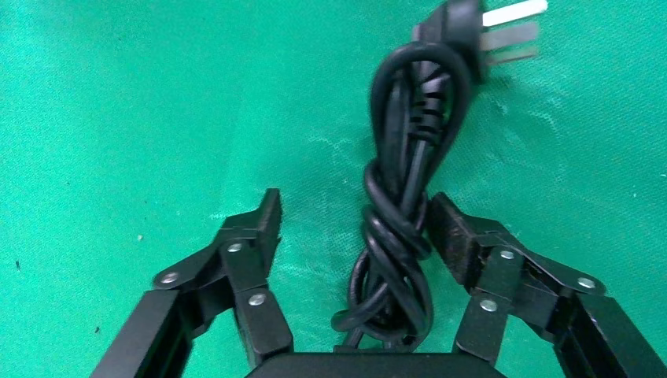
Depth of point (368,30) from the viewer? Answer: I'd estimate 147 mm.
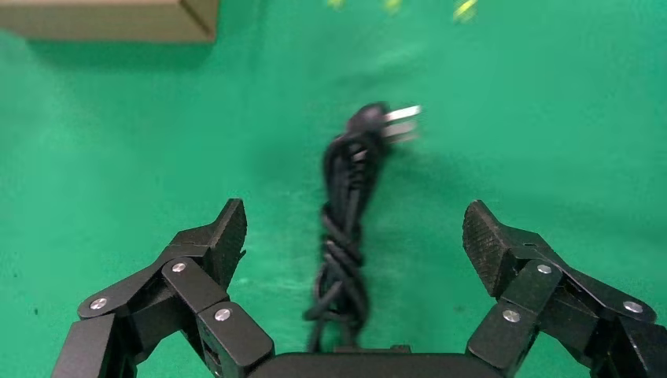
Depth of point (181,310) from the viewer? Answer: I'd estimate 103 mm.
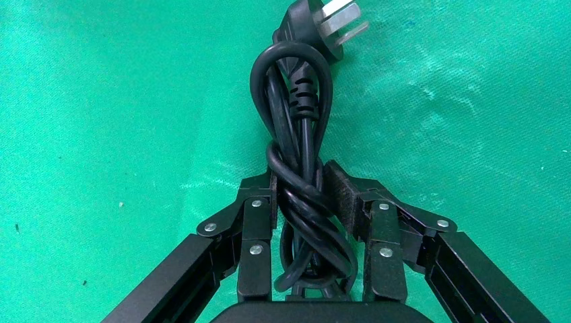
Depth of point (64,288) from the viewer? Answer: I'd estimate 205 mm.
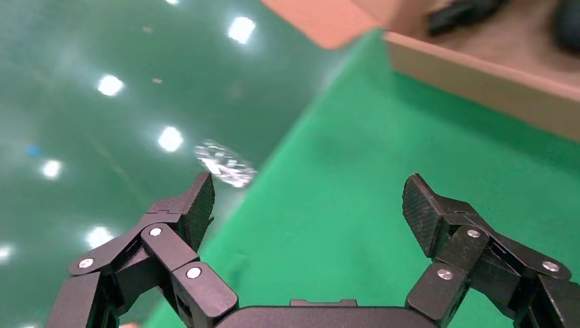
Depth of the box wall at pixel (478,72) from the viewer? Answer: I'd estimate 201 mm.
